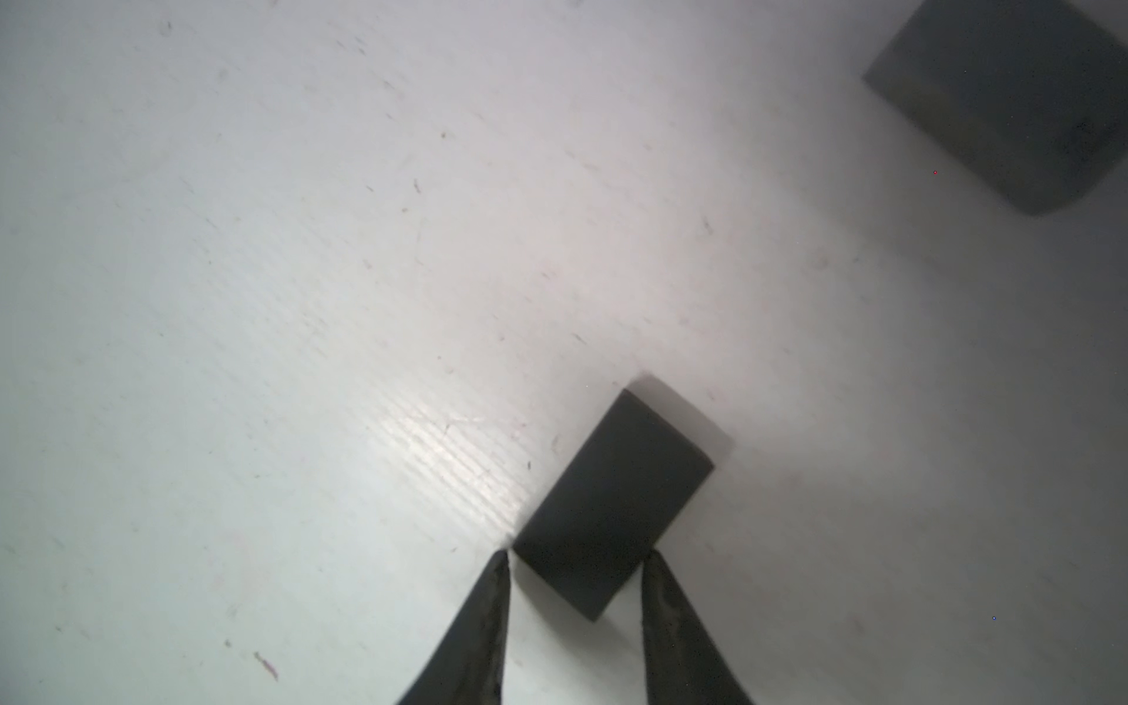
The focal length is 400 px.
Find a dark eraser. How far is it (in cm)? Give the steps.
Pixel: (636, 471)
Endpoints: (549, 584), (670, 425)
Size in pixels = √((670 - 549)² + (584 - 425)²) = 200 px
Physical size ≈ 4.4 cm
Distance = focal length · physical size / size in pixels = 400 · 4.4 / 200 = 8.8 cm
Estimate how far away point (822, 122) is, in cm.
7.7
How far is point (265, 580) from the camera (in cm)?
10.3
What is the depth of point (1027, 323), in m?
0.075
